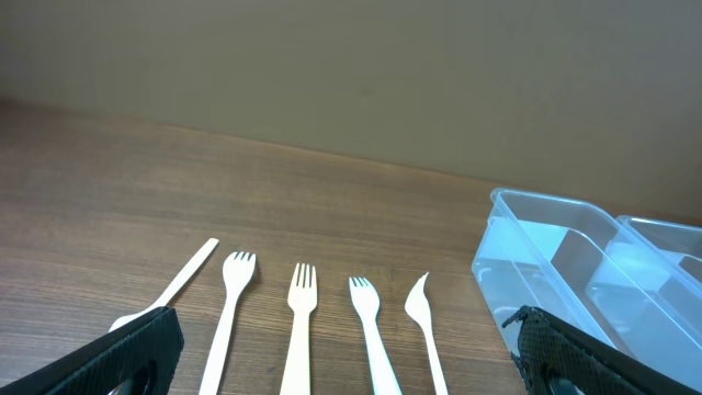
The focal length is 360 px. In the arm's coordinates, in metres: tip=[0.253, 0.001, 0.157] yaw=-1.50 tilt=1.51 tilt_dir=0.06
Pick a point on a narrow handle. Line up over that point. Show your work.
Narrow handle: at (296, 376)
Spot straight below the gripper: below the image
Error right in the image ≈ -0.006 m
Error up in the image ≈ 0.094 m
Image right, in the arm's axes = (cos(yaw), sin(yaw)) = (cos(-1.50), sin(-1.50)) = (0.071, -0.997)
Image up, in the arm's axes = (-sin(yaw), cos(yaw)) = (0.997, 0.071)
Move = error right · image right + error up · image up = -0.006 · (0.071, -0.997) + 0.094 · (0.997, 0.071) = (0.093, 0.013) m
New position = tip + move = (0.253, 0.001) + (0.093, 0.013) = (0.346, 0.014) m
Distance to move = √(0.093² + 0.013²) = 0.094 m
Lined up before moving (within 0.02 m)? 0.094 ≥ 0.02, so no
